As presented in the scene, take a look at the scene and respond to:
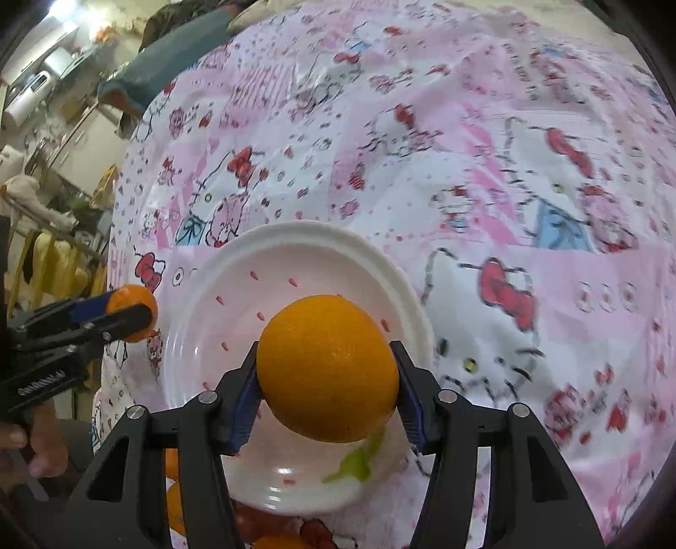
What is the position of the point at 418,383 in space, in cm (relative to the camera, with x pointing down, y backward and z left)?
(3.6, -8.3, -3.2)

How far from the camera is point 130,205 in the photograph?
31.6 centimetres

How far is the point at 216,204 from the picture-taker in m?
0.240

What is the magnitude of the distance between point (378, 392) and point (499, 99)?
0.290m

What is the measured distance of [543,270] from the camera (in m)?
0.121

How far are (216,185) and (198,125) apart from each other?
161mm

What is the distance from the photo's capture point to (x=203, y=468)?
0.047 metres

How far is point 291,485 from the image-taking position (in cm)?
12.7

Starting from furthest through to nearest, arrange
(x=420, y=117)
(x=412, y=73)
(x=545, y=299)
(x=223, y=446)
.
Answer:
(x=412, y=73)
(x=420, y=117)
(x=545, y=299)
(x=223, y=446)

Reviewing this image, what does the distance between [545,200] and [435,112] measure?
129mm

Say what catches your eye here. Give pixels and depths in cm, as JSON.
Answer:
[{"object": "plate", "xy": [296, 236], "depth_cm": 18.5}, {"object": "larger orange", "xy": [328, 368], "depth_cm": 8.2}]

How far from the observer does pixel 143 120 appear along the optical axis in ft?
0.935

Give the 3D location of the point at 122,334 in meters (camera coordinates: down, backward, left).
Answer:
(0.035, -0.128, 0.134)

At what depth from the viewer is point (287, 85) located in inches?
11.64

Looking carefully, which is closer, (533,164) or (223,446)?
(223,446)

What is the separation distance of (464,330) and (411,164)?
13.2 centimetres

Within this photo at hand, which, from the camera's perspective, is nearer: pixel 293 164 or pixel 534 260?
pixel 534 260

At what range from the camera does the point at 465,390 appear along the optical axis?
0.122 metres
